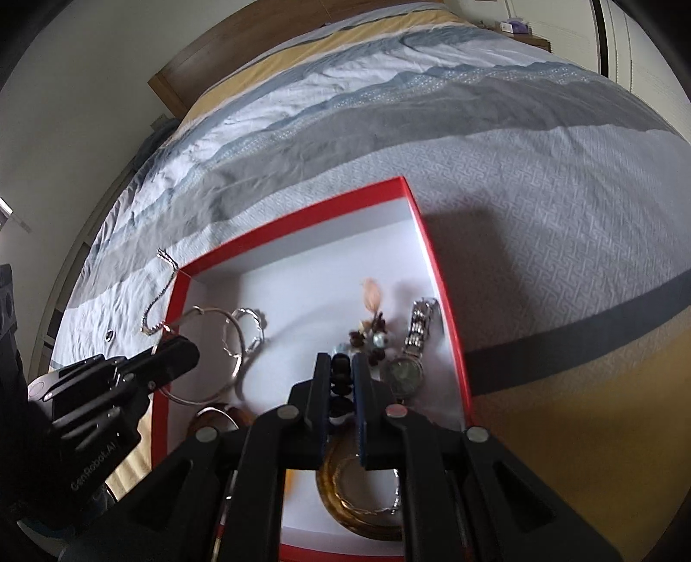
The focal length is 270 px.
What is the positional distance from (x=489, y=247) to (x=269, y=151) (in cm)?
32.1

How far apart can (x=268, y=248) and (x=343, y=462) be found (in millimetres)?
156

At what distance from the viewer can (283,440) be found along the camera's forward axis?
68mm

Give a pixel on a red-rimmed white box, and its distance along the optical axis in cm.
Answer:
(421, 225), 12.9 cm

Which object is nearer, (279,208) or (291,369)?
(291,369)

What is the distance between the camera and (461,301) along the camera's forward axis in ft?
0.448

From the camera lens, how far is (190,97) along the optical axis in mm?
1186

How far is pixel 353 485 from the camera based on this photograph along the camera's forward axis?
0.373ft

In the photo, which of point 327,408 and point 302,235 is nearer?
point 327,408

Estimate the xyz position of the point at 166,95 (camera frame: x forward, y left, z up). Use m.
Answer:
(1.121, 1.188, 1.318)

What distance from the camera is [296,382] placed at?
0.156 metres

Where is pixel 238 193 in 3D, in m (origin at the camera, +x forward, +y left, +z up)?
(0.296, 0.129, 0.121)

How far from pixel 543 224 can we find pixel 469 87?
0.821 feet

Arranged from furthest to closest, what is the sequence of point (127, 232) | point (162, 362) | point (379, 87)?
point (127, 232) → point (379, 87) → point (162, 362)

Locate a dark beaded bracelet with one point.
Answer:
[340, 365]

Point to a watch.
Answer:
(406,371)

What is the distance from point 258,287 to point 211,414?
0.107 metres

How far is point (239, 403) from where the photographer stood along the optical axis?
163 millimetres

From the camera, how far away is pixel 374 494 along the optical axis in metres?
0.107

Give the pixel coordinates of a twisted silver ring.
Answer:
[245,333]

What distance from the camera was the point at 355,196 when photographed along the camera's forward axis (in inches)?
6.33
